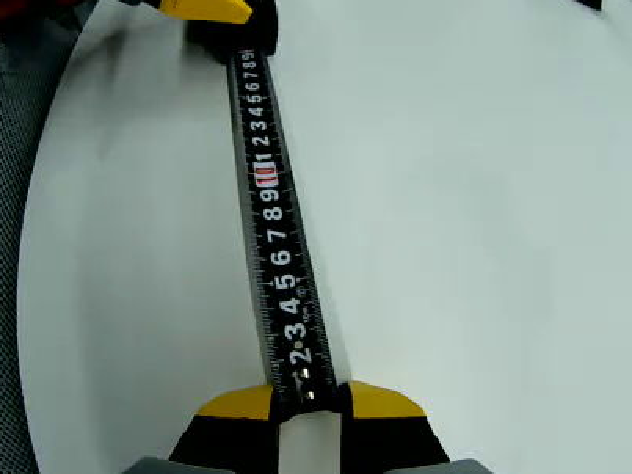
Query: What's the camera's distance to the black tape measure at column 287, row 309? In cm, please.
Result: approximately 11.4 centimetres
Query: gripper aperture needed for the black tape measure at column 287, row 309? In cm, please.
Result: approximately 2.1 centimetres
